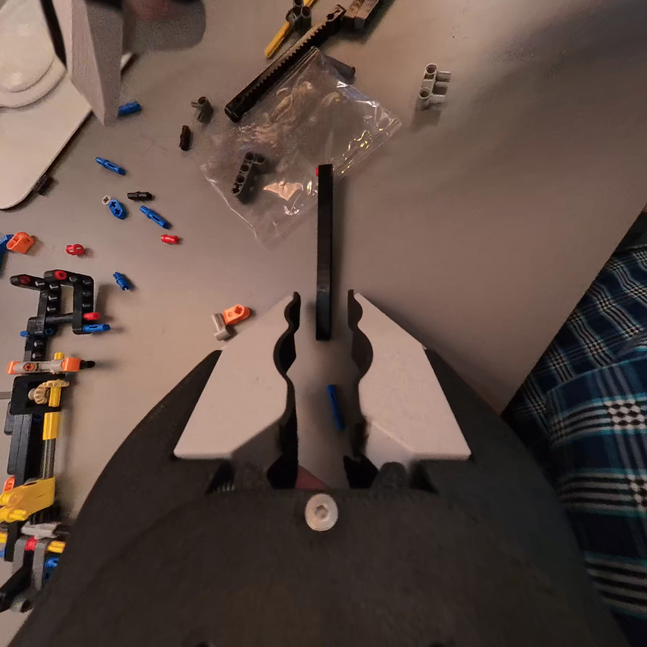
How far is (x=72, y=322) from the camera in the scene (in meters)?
0.18

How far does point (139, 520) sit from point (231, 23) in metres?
0.30

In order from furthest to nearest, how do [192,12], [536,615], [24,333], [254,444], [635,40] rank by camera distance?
1. [24,333]
2. [635,40]
3. [192,12]
4. [254,444]
5. [536,615]

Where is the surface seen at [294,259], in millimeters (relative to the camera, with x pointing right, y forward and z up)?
(-18, 168, 39)

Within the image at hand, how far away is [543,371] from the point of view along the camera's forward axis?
16.3cm

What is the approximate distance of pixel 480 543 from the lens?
4.5 cm

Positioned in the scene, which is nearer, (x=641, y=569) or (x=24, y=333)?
(x=641, y=569)

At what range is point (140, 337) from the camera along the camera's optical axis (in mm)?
179

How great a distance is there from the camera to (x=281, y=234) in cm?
17.2

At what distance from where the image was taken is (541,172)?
149mm

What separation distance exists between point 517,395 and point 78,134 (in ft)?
1.22

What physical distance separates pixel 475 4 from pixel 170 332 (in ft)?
0.93

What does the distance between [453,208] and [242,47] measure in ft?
0.64

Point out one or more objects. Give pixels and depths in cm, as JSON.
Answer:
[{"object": "long black beam", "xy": [324, 252], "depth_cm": 15.8}]

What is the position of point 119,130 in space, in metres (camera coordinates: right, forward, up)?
(-0.157, 0.208, 0.148)

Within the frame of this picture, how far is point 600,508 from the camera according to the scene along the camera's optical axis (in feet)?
0.25

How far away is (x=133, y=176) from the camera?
199mm

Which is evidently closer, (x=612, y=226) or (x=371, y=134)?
(x=612, y=226)
